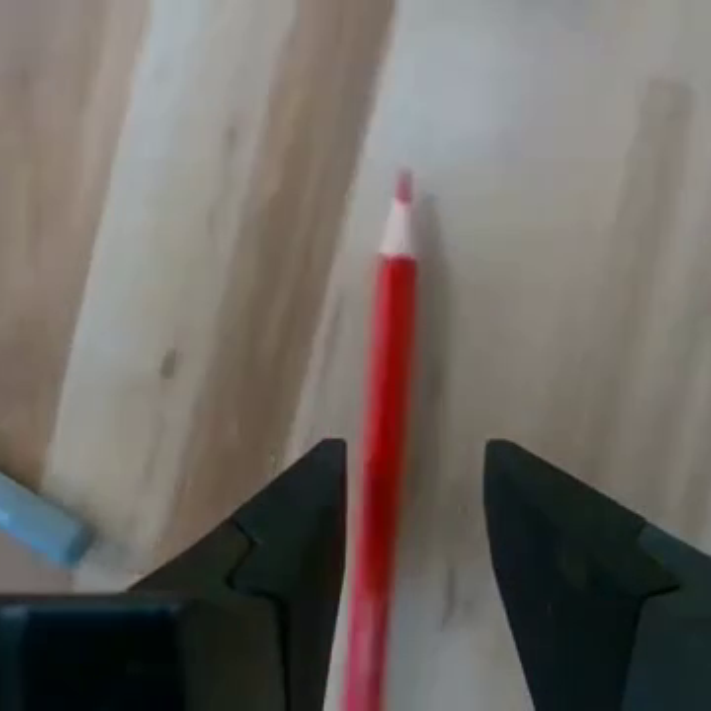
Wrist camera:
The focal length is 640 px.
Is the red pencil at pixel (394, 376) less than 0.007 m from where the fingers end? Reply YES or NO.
NO
